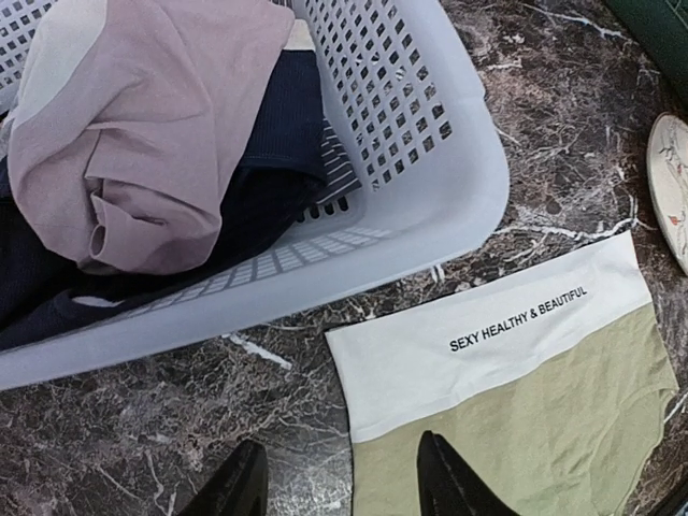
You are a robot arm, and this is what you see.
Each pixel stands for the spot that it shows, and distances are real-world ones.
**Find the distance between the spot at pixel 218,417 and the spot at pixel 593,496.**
33 centimeters

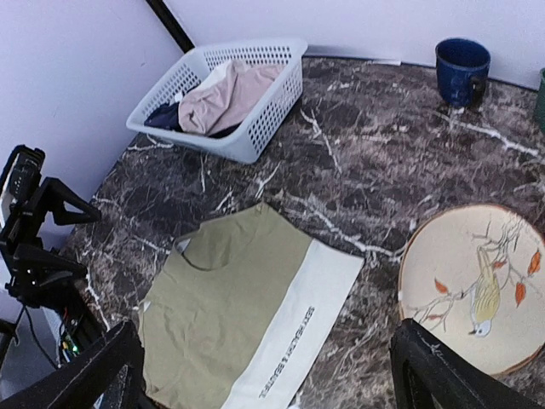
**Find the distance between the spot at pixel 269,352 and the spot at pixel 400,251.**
20 centimeters

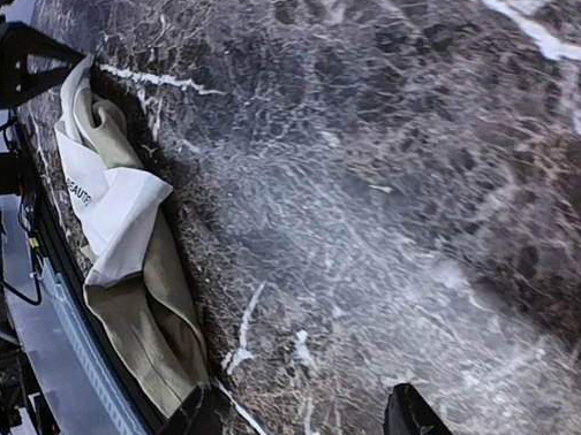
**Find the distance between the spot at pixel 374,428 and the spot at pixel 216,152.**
15 centimeters

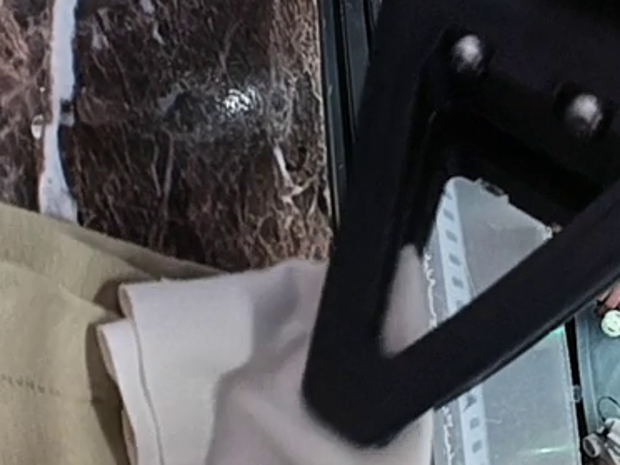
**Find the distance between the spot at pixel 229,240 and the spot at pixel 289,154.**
4 centimeters

